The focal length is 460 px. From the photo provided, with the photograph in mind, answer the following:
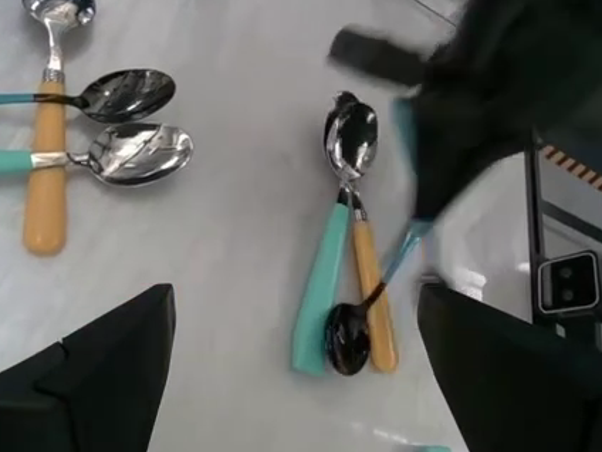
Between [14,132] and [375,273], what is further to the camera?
[375,273]

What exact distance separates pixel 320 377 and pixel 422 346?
0.085 meters

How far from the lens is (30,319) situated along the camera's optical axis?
21.7 cm

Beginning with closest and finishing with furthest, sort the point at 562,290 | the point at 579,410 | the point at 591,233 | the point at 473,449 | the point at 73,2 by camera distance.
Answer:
the point at 579,410 → the point at 473,449 → the point at 73,2 → the point at 562,290 → the point at 591,233

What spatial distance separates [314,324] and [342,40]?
0.546 ft

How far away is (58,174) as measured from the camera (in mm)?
236

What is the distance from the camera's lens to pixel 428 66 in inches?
9.59

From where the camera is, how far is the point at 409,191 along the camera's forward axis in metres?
0.376

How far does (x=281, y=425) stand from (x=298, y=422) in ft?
0.036

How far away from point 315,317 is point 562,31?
7.48 inches

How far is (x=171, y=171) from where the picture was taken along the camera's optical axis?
0.857ft

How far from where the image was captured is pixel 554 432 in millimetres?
69

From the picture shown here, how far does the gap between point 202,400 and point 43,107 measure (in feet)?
0.602

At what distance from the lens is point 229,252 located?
28.2 cm

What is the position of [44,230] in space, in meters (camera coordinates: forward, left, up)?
(0.224, 0.132, -0.003)

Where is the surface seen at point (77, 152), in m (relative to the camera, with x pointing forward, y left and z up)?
(0.257, 0.132, 0.043)

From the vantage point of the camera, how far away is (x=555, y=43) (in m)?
0.215

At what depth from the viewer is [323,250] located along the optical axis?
1.011 ft

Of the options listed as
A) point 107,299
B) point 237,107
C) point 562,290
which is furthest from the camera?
point 562,290

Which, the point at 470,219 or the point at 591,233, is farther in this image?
the point at 591,233

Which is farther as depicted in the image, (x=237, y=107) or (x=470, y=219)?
(x=470, y=219)

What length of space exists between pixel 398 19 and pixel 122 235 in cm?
35.1

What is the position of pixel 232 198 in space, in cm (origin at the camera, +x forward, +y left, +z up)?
(29.7, 4.6, 1.8)
